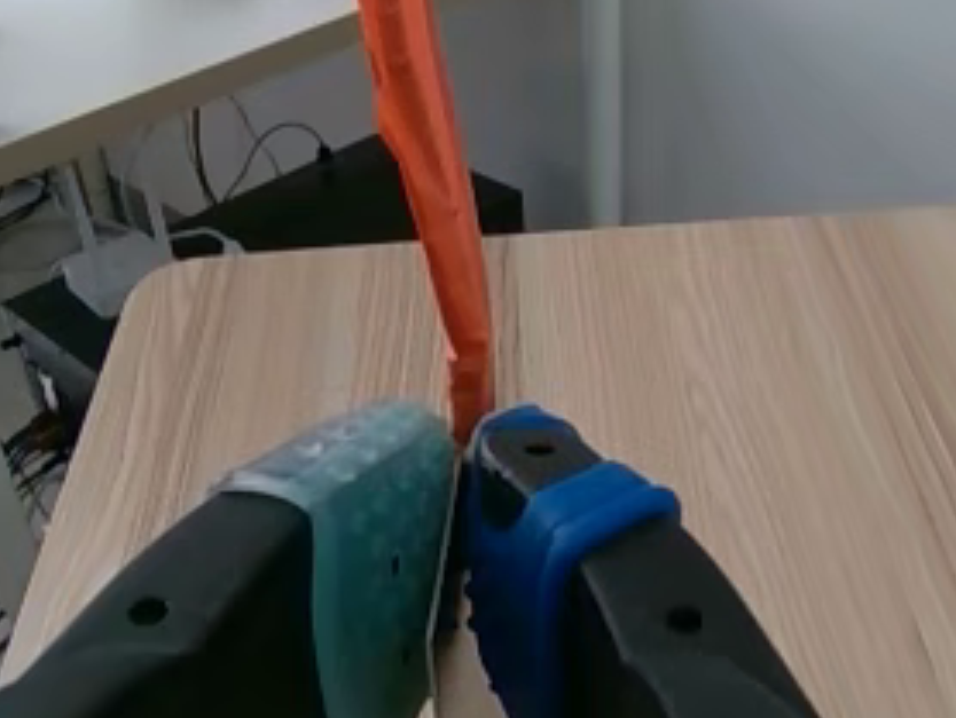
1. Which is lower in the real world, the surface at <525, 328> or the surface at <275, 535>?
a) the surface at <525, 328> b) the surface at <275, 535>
a) the surface at <525, 328>
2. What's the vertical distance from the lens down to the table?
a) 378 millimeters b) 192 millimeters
a) 378 millimeters
